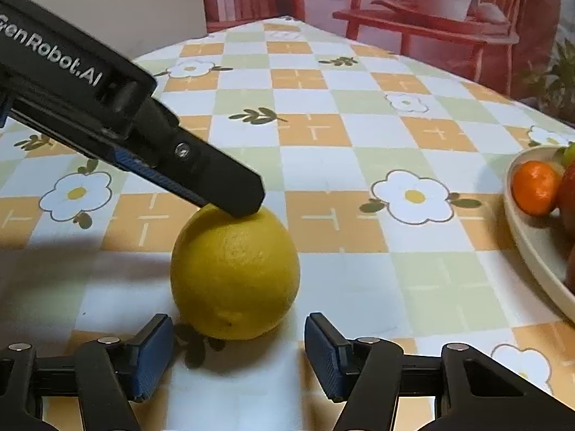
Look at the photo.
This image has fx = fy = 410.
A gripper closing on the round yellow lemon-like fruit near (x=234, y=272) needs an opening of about 0.045m.
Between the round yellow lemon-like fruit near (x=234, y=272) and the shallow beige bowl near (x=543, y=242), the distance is 0.204m.
